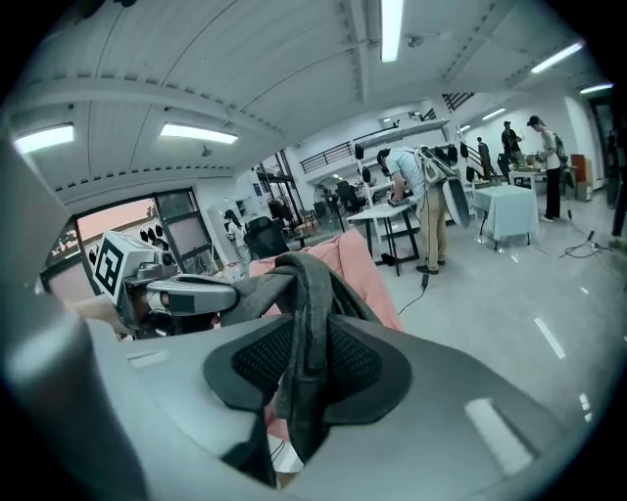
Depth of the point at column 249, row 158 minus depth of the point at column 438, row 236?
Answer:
approx. 2.13 m
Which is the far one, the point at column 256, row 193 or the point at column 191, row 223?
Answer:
the point at column 256, row 193
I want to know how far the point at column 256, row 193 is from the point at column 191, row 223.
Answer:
approx. 2.22 m
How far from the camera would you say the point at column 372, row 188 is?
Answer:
approx. 2.40 m
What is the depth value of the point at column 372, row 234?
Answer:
approx. 3.05 m
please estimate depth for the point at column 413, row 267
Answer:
approx. 1.58 m
